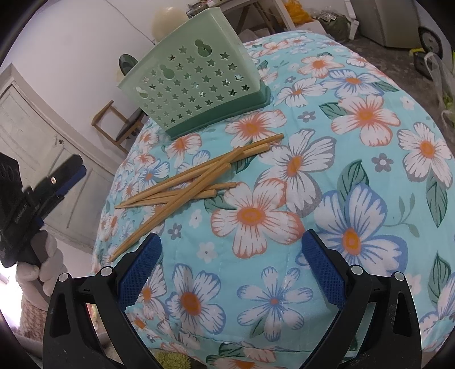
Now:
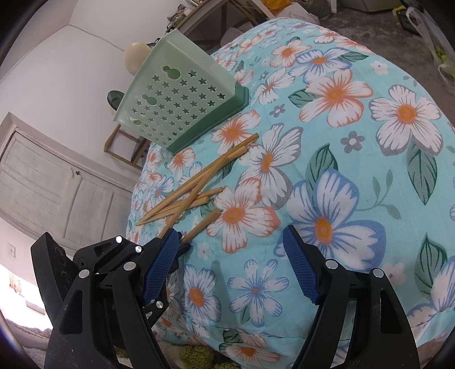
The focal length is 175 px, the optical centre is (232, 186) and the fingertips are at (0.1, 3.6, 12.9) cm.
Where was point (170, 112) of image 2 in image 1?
[184, 91]
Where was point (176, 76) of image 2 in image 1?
[205, 53]
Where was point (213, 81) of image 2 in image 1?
[242, 69]
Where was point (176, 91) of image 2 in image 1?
[200, 70]
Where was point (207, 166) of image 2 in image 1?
[217, 157]
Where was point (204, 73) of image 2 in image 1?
[236, 59]
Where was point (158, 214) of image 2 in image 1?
[146, 200]
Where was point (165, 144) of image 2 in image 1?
[165, 125]
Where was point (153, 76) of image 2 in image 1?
[181, 47]
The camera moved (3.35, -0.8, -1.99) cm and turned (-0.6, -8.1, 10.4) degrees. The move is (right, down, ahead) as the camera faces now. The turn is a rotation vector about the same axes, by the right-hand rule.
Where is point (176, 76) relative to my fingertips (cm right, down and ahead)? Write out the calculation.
Match in image 1: (205, 53)
Lens distortion: large, but it has little effect on this depth
Without the rotation = (205, 53) rotated by (0.6, 8.1, -10.4) degrees = (206, 58)
Disparity in x = 206 - 176 = 30 px
Pixels from centre = 206 - 232 = -26 px
Depth = (focal length * move right - pixels from centre * move ahead) / disparity = (175 * 3.35 - (-26) * (-1.99)) / 30 = (586.25 - 51.74) / 30 = 534.51 / 30 = 17.8 cm
Right of the camera ~ -7.0 cm
Down from the camera ~ -13.7 cm
Offset = (right, down, depth) - fingertips = (-7.0, -13.7, 17.8) - (0.1, 3.6, 12.9) = (-7.1, -17.3, 4.9) cm
Between the fingers? no
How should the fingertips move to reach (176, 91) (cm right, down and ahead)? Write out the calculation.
Match in image 1: (200, 70)
Lens distortion: large, but it has little effect on this depth
Without the rotation = (200, 70) rotated by (0.6, 8.1, -10.4) degrees = (205, 76)
Disparity in x = 205 - 176 = 29 px
Pixels from centre = 205 - 232 = -27 px
Depth = (focal length * move right - pixels from centre * move ahead) / disparity = (175 * 3.35 - (-27) * (-1.99)) / 29 = (586.25 - 53.73) / 29 = 532.52 / 29 = 18.4 cm
Right of the camera ~ -6.8 cm
Down from the camera ~ -11.7 cm
Offset = (right, down, depth) - fingertips = (-6.8, -11.7, 18.4) - (0.1, 3.6, 12.9) = (-6.9, -15.3, 5.5) cm
Between the fingers? no
